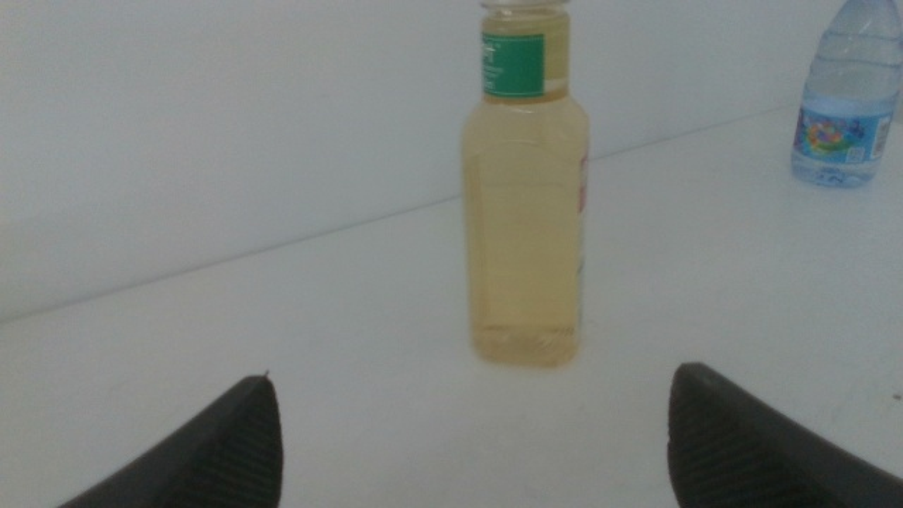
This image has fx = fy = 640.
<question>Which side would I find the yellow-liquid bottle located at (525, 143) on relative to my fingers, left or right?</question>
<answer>Should be right.</answer>
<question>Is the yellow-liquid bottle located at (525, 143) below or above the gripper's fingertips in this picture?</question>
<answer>The yellow-liquid bottle located at (525, 143) appears above the gripper's fingertips in the picture.</answer>
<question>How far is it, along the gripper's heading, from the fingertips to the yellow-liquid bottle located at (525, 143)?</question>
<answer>Close to 19.4 cm.</answer>
